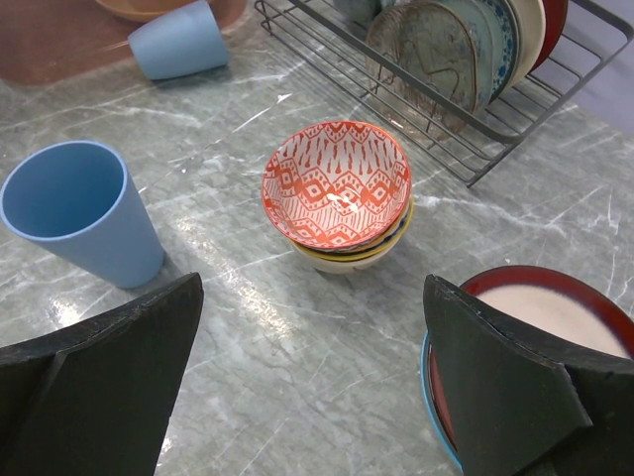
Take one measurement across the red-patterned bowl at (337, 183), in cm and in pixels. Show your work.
Real size ≈ 11.8 cm
Edges: (261, 190), (411, 180)
Size in pixels = √((411 − 261)² + (190 − 180)²) = 150 px
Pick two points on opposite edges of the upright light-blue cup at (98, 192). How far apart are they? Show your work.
Real size ≈ 8.5 cm
Edges: (65, 259), (118, 155)
Size in pixels = √((118 − 65)² + (259 − 155)²) = 117 px
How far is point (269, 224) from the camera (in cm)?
41.6
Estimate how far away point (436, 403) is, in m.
0.318
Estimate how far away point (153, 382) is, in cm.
10.9
